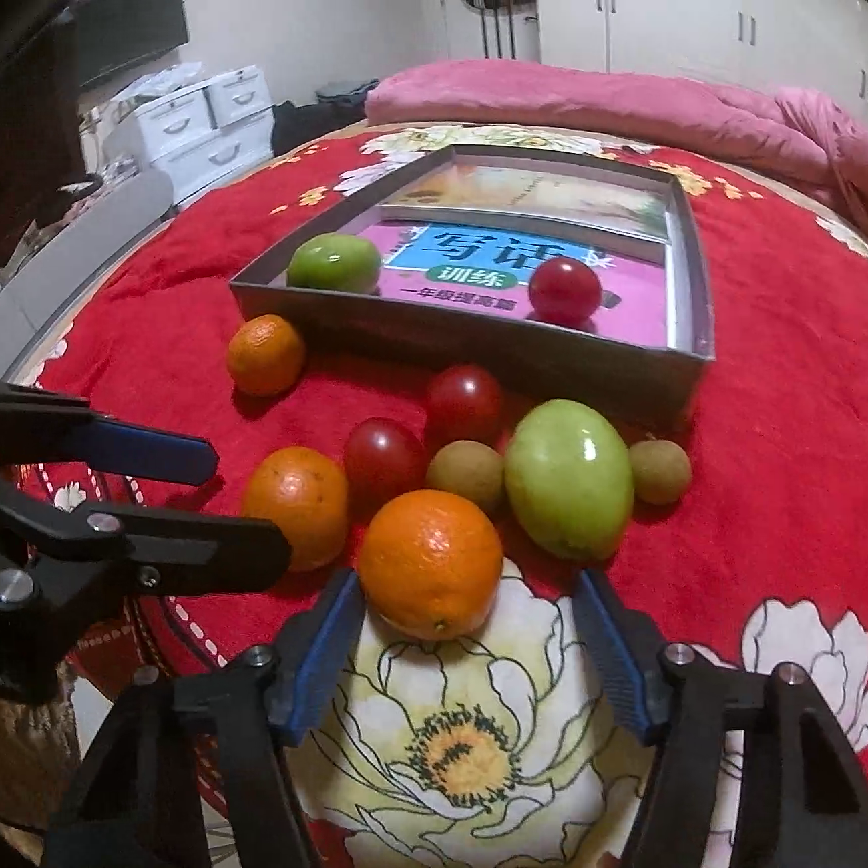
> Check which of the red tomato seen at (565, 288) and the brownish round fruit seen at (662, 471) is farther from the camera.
red tomato
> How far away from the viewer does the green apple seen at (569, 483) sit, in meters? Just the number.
0.111
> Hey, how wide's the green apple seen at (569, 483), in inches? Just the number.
1.5
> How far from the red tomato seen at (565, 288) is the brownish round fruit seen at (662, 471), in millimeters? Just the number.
86
